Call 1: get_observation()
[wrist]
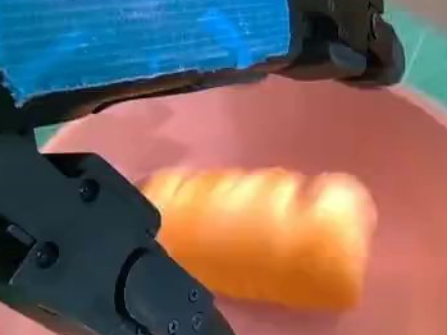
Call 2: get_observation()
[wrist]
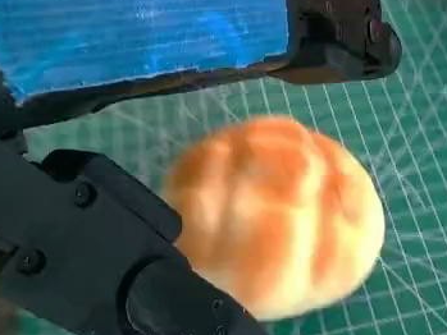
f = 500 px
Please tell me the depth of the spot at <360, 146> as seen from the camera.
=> 21.3 cm
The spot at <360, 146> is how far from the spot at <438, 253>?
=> 5.5 cm
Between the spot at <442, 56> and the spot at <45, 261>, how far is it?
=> 21.7 cm
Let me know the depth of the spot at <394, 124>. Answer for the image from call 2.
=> 21.7 cm
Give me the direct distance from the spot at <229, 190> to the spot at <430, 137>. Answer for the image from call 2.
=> 10.8 cm
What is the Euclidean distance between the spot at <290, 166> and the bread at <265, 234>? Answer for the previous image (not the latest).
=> 8.6 cm
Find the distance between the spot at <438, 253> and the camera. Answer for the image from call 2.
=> 18.9 cm
